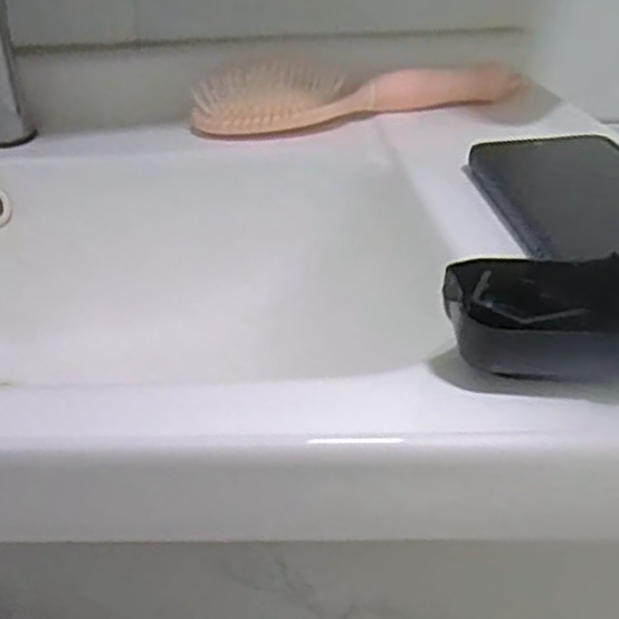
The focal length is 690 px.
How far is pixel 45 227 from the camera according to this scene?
1.677 feet

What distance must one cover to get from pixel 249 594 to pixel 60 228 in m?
0.348

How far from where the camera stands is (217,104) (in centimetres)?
50.8

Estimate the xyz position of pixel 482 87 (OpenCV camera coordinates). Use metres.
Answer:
(0.118, -0.151, 0.566)

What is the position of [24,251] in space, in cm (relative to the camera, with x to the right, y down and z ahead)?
(-21.5, -4.1, 50.7)

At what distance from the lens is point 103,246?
521 millimetres

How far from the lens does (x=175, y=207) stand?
528 mm

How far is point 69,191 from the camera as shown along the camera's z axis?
0.518 m

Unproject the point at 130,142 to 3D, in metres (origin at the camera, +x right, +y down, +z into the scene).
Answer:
(-0.137, -0.119, 0.531)

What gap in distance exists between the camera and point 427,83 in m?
0.552

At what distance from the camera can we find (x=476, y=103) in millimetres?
567

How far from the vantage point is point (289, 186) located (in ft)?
1.680

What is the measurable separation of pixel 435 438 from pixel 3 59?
451 millimetres

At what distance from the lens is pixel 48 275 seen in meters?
0.515
